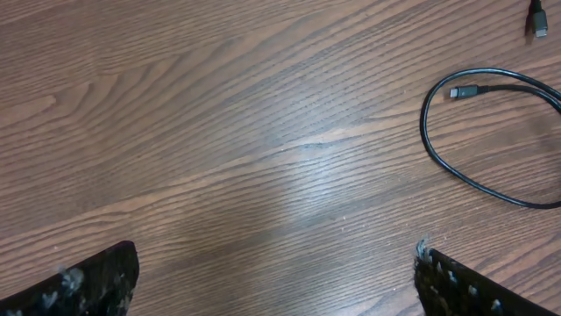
Depth of point [341, 264] from the viewer?
1. 26.6cm 2. 18.1cm
1. 26.6cm
Depth of point [40, 241] from the viewer?
1. 12.9cm 2. 114.5cm 3. 55.2cm 4. 26.7cm
4. 26.7cm
Depth of point [436, 72] from the viewer?
1. 20.1cm 2. 28.6cm 3. 40.6cm
2. 28.6cm
Depth of point [349, 283] from the viewer?
1. 12.4cm 2. 26.4cm
2. 26.4cm
Depth of point [95, 165] from the viewer?
1. 52.4cm 2. 14.4cm 3. 27.4cm 4. 7.5cm
3. 27.4cm
Depth of point [44, 148] from the viewer?
1. 55.3cm 2. 222.1cm 3. 27.6cm 4. 110.8cm
3. 27.6cm
At what distance from the camera does point [509, 60] appear?
1. 57.9cm 2. 28.7cm 3. 14.3cm 4. 7.1cm
2. 28.7cm
How far does point [509, 60] sit from point [40, 241]?
1. 230.4cm 2. 82.5cm 3. 49.4cm 4. 137.9cm
3. 49.4cm
